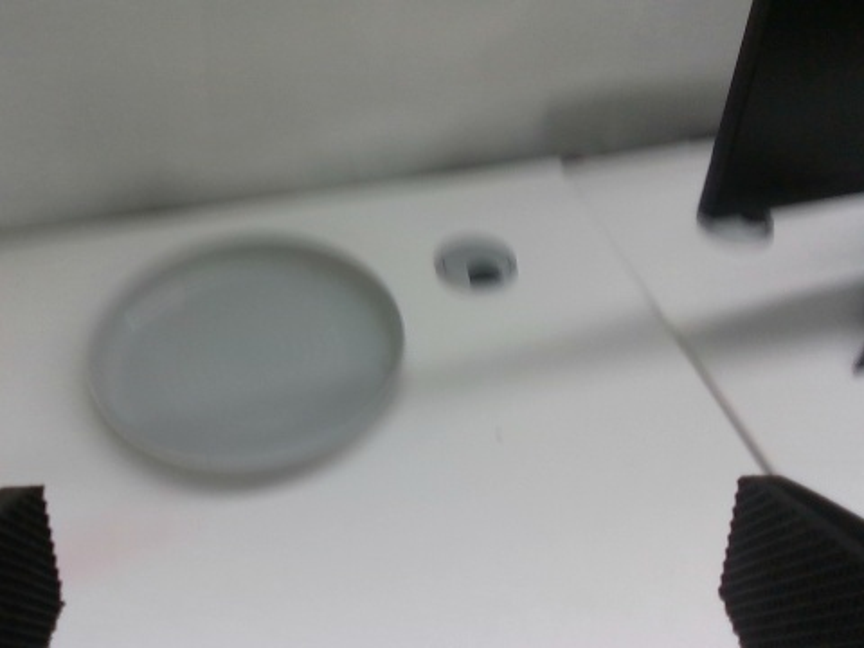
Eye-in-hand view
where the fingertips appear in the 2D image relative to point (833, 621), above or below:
above
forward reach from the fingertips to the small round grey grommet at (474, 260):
43.5 cm
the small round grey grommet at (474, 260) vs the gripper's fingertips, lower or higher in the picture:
higher
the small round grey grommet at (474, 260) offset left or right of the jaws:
6.9 cm to the right
